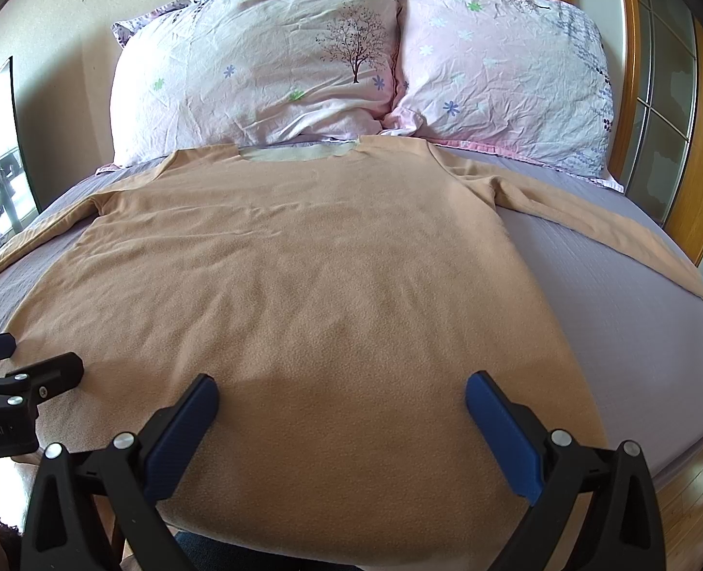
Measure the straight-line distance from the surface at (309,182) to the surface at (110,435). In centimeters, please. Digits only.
26.3
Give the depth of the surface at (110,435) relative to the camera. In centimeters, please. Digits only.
8.6
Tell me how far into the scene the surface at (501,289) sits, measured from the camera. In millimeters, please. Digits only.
162
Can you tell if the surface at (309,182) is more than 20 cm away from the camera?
Yes
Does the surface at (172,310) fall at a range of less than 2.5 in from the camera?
No
